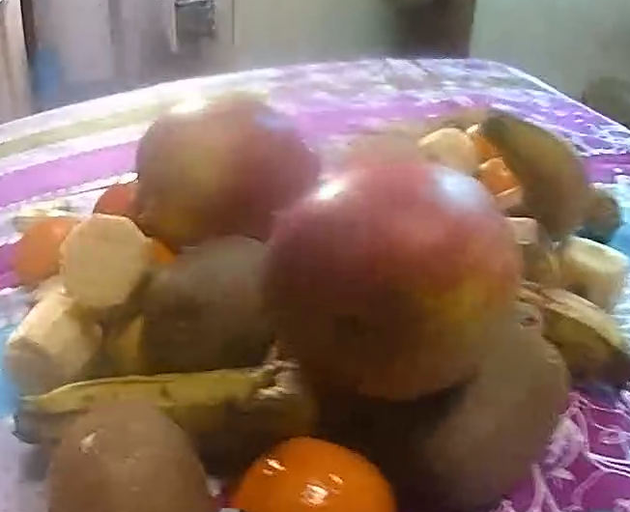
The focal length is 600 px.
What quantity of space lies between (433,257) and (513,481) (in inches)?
2.79

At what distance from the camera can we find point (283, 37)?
1.528m

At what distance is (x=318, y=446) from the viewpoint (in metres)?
0.128

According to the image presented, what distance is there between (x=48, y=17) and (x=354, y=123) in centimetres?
269.0

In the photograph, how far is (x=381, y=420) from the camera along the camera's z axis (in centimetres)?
14.1

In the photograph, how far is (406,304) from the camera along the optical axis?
11.3cm

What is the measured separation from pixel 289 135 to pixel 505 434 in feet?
0.432

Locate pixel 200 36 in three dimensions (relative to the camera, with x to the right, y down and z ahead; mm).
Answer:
(-386, -728, 1832)

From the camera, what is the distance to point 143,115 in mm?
421

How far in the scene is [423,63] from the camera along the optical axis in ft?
1.773

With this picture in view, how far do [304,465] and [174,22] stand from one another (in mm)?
1927

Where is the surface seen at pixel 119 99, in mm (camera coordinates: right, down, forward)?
(-161, -132, 457)

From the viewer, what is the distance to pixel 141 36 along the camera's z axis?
2.636 meters

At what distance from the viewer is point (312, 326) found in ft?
0.417

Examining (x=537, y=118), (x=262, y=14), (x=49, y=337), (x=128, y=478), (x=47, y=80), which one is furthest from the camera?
(x=47, y=80)

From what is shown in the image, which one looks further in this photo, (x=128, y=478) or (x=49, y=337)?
(x=49, y=337)

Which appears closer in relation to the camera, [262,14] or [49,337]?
[49,337]

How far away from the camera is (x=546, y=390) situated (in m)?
0.146

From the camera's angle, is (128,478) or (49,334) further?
(49,334)

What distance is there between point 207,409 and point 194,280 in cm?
4.5

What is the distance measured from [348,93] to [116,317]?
310 millimetres

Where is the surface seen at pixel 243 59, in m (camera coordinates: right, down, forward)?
(-0.202, -0.537, 1.544)

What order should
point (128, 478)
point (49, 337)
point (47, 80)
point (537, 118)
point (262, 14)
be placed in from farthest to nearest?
point (47, 80), point (262, 14), point (537, 118), point (49, 337), point (128, 478)
